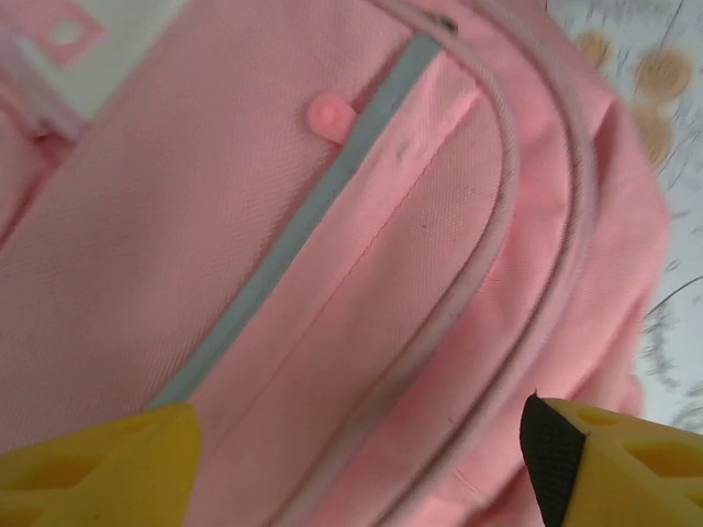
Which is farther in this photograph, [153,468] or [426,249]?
[426,249]

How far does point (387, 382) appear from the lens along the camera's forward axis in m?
0.128

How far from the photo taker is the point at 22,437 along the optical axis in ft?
0.477

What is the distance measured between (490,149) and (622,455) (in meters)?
0.088

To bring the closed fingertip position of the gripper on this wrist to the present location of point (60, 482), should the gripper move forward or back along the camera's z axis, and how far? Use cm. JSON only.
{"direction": "back", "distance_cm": 2.3}

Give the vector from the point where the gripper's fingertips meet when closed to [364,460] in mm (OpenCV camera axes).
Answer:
(1, 27, 39)

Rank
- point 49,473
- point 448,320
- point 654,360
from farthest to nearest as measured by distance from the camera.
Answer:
point 654,360 → point 448,320 → point 49,473

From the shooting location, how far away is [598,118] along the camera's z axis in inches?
5.58

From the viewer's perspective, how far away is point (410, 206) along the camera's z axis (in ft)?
0.430

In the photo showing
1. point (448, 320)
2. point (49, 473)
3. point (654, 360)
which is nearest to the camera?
point (49, 473)

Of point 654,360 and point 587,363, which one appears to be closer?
point 587,363

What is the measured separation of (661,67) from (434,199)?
0.193 m

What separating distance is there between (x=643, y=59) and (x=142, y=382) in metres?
0.286

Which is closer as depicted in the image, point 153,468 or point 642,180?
point 153,468

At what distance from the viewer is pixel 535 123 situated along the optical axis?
135mm

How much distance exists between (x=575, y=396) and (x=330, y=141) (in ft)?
0.378

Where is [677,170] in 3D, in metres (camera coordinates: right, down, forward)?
(0.168, -0.049, 0.221)

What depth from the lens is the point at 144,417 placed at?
0.083 metres

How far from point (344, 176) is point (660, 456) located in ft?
0.331

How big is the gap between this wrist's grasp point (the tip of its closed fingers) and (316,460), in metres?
0.051

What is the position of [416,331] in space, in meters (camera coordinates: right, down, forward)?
(0.018, 0.020, 0.128)

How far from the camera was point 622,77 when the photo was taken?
0.755ft

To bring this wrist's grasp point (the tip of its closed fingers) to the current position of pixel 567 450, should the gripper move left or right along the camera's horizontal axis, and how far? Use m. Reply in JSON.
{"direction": "right", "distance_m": 0.036}

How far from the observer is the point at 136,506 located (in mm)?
68

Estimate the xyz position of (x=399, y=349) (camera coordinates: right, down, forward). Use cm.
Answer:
(1.3, 2.6, 12.9)

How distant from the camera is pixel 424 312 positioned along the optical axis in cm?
12.7

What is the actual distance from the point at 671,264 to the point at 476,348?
152 millimetres
